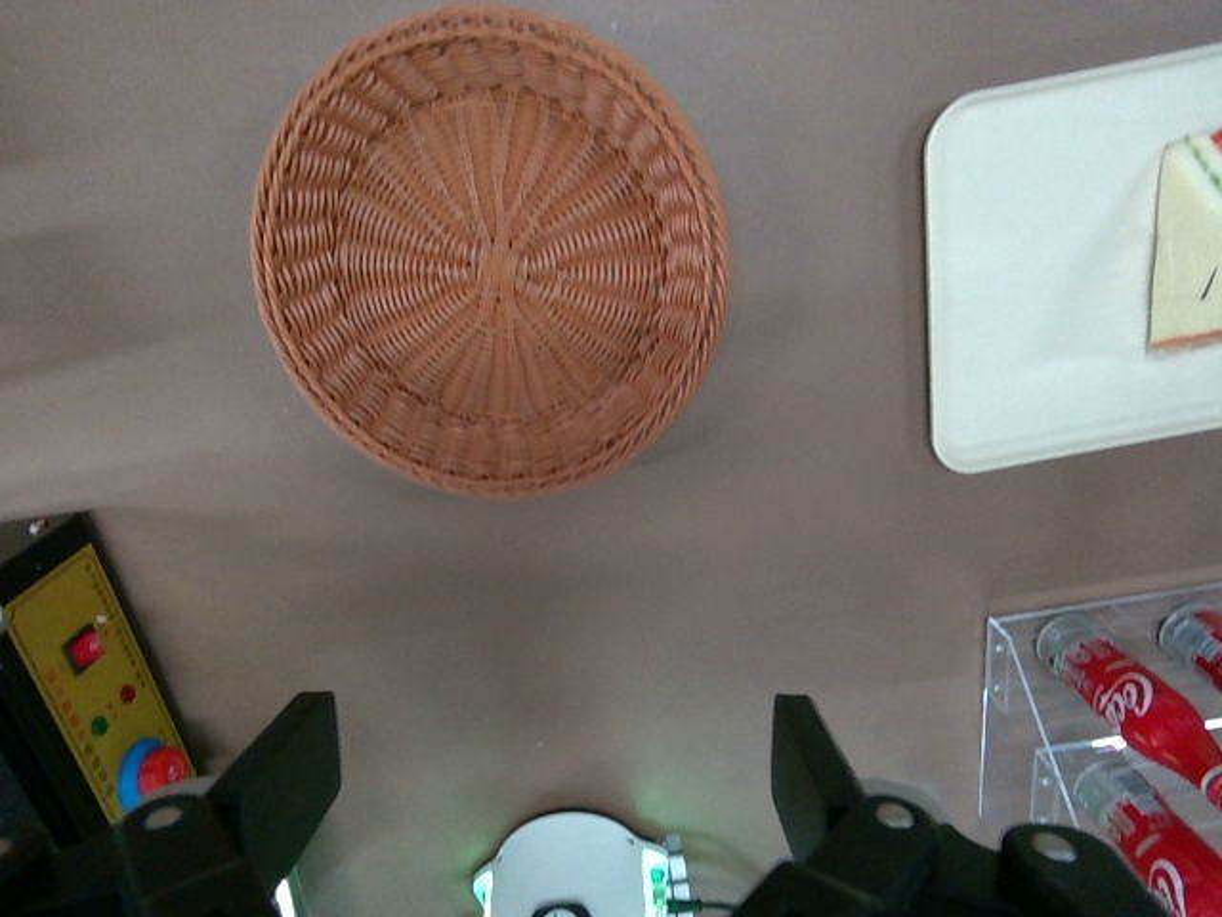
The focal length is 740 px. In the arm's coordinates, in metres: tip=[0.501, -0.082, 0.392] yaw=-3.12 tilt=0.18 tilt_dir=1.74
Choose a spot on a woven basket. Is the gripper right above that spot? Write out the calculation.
Woven basket: at (489, 247)
Spot straight below the gripper: (580, 359)
Offset right in the image ≈ -0.058 m
Offset up in the image ≈ 0.076 m
Image right, in the arm's axes = (cos(yaw), sin(yaw)) = (cos(-3.12), sin(-3.12)) = (-1.000, -0.022)
Image up, in the arm's axes = (-sin(yaw), cos(yaw)) = (0.022, -1.000)
Move = offset right × image right + offset up × image up = -0.058 × (-1.000, -0.022) + 0.076 × (0.022, -1.000) = (0.060, -0.075) m
Goal = tip + move = (0.501, -0.082) + (0.060, -0.075) = (0.561, -0.157) m
Length of the move = √(0.060² + (-0.075)²) = 0.096 m
Lined up (within 0.02 m)? 0.096 ≥ 0.02, so no
